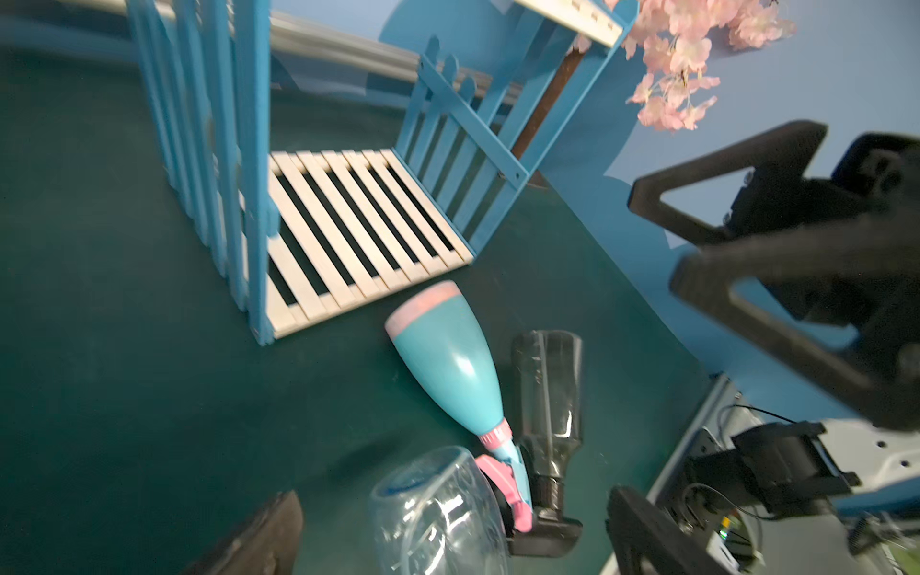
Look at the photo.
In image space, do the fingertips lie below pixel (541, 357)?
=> Yes.
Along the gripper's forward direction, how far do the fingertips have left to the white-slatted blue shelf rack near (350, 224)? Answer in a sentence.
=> The forward offset of the white-slatted blue shelf rack near (350, 224) from the gripper's fingertips along the gripper's pointing direction is 305 millimetres.
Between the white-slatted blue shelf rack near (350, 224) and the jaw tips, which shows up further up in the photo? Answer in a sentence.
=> The white-slatted blue shelf rack near (350, 224) is further up in the photo.
